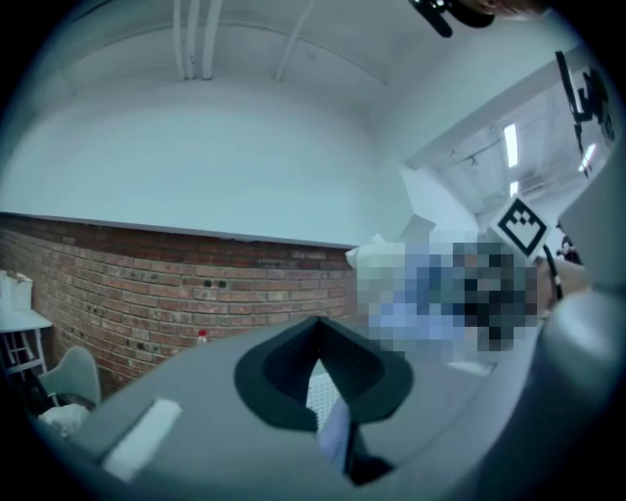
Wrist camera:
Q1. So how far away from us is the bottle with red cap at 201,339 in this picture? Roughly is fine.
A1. 0.49 metres

